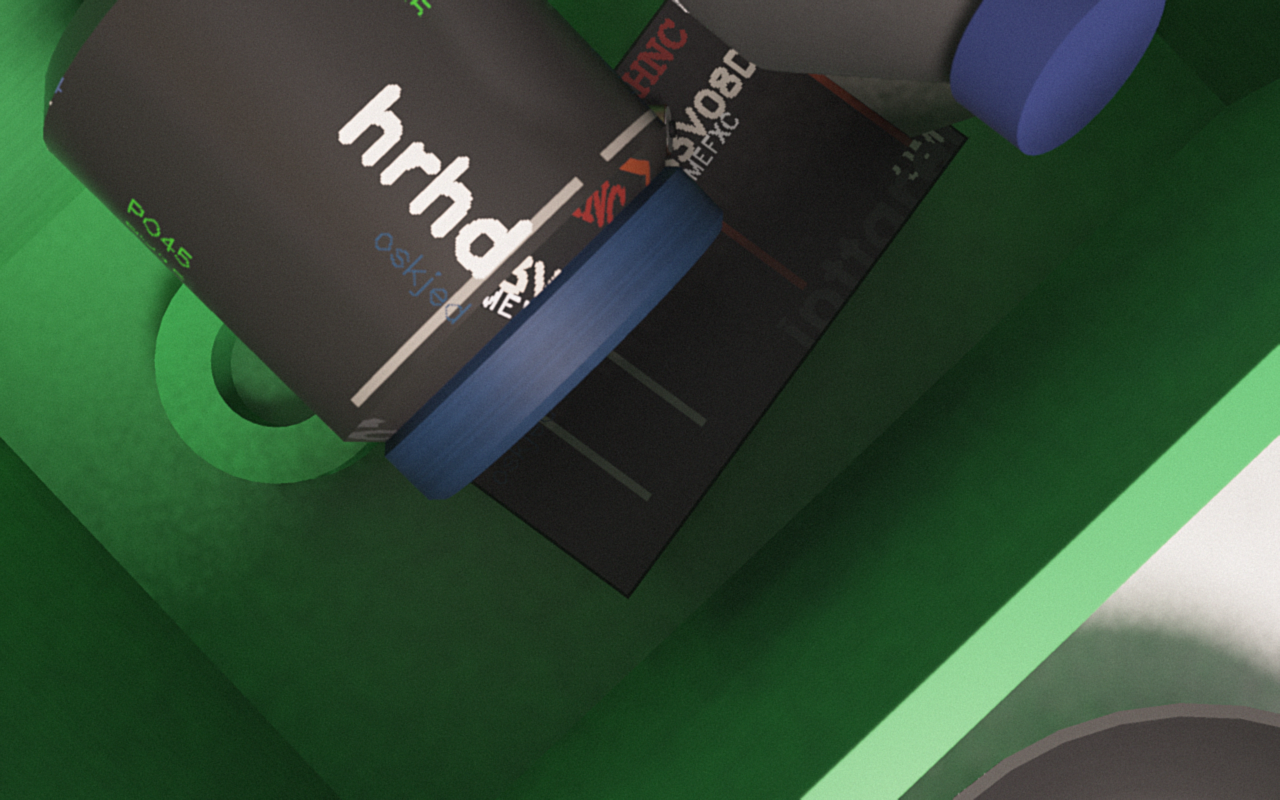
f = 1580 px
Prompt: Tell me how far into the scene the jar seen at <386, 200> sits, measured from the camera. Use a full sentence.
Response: The camera sees the jar seen at <386, 200> at a depth of 0.246 meters.

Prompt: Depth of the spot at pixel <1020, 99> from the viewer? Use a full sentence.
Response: In camera coordinates, the spot at pixel <1020, 99> has a depth of 0.218 meters.

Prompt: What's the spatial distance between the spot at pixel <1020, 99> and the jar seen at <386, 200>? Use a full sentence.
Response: A straight line from the spot at pixel <1020, 99> to the jar seen at <386, 200> would be 0.097 meters long.

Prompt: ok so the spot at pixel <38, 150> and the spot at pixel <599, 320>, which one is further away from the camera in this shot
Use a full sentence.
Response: Of the spot at pixel <38, 150> and the spot at pixel <599, 320>, the more distant from the viewpoint is the spot at pixel <38, 150>.

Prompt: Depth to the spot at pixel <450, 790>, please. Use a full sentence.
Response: The camera depth at the spot at pixel <450, 790> is 0.401 meters.

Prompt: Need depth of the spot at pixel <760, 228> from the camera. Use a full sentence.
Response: In this image, the depth of the spot at pixel <760, 228> is roughly 0.330 meters.

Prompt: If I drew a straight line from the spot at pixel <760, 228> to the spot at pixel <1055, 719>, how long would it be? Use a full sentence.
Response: Going straight from the spot at pixel <760, 228> to the spot at pixel <1055, 719> covers 0.161 meters.

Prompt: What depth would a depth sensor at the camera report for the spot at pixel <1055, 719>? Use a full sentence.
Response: The camera sees the spot at pixel <1055, 719> at a depth of 0.404 meters.

